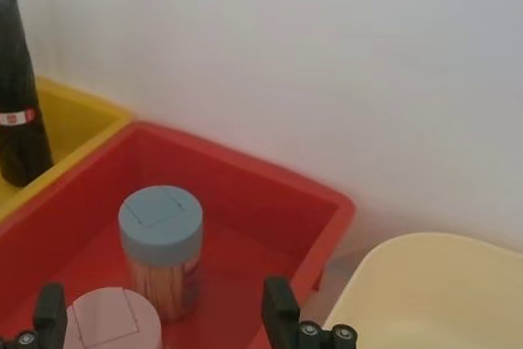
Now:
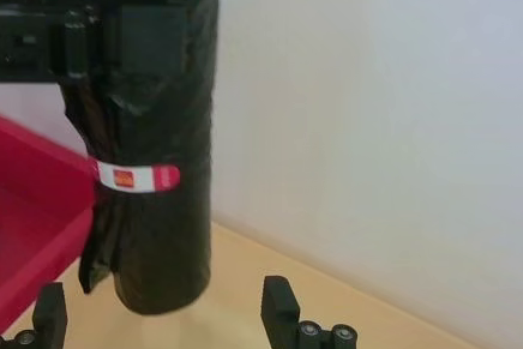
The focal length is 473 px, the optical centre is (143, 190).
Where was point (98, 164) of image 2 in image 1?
moved
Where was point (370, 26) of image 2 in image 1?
out of view
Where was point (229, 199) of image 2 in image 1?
[512, 211]
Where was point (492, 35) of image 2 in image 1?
out of view
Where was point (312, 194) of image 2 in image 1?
out of view
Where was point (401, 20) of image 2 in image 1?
out of view
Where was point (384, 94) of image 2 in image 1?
out of view
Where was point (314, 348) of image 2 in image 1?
on the gripper
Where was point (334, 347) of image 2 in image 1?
on the gripper
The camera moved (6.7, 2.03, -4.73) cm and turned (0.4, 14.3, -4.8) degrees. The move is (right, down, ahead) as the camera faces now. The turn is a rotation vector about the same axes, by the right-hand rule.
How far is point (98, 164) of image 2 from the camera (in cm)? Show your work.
In image 1: it moved, so can't triangulate
Estimated depth: about 16.1 cm
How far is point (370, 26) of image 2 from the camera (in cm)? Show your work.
In image 1: out of view, so can't triangulate
Estimated depth: about 23.8 cm
